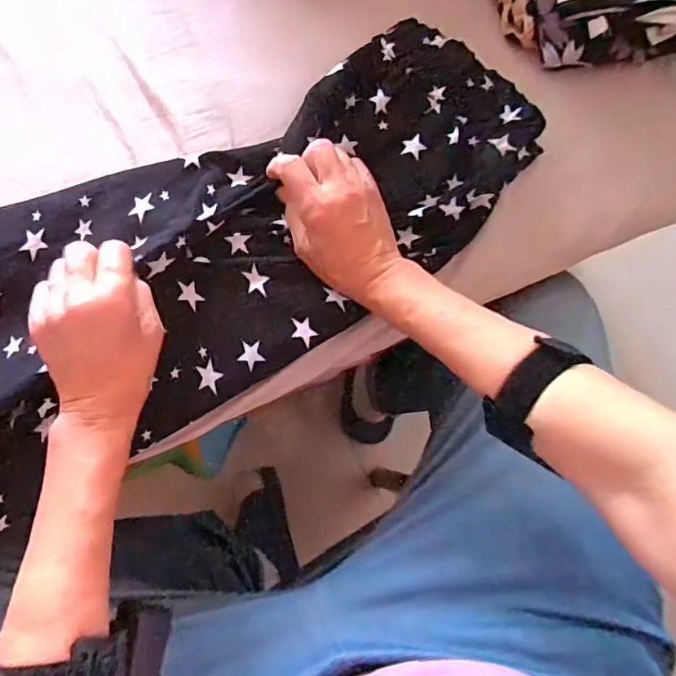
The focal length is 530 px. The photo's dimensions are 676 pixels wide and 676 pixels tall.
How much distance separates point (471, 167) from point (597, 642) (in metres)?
0.358

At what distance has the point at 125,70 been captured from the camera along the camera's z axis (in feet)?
1.476

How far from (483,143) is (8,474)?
474mm

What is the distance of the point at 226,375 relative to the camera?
43.1 centimetres

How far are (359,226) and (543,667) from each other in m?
0.333

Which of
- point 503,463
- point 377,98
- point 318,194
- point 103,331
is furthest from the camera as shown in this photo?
point 503,463

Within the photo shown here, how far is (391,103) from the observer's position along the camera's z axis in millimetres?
459

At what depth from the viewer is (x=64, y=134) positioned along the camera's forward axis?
0.436 metres

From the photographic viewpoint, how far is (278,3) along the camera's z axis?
495mm

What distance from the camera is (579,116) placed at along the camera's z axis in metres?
0.498

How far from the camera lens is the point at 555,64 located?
19.03 inches

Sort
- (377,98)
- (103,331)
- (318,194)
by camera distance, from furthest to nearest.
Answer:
(377,98) > (318,194) > (103,331)

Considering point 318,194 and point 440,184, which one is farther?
point 440,184

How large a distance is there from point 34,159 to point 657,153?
55.9 centimetres

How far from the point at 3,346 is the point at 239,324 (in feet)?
0.638

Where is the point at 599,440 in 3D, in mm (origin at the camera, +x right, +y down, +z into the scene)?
(133, 50, 327)

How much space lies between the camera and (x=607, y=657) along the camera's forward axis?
0.446 meters

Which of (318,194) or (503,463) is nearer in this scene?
(318,194)

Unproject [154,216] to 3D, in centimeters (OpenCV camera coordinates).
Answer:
(-15.8, -10.4, 42.1)

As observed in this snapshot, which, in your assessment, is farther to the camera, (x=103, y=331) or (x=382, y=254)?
(x=382, y=254)

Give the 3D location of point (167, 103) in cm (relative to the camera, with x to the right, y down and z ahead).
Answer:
(-16.1, -22.1, 45.1)

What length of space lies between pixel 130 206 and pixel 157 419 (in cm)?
17.8

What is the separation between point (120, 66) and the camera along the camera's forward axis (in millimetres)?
450
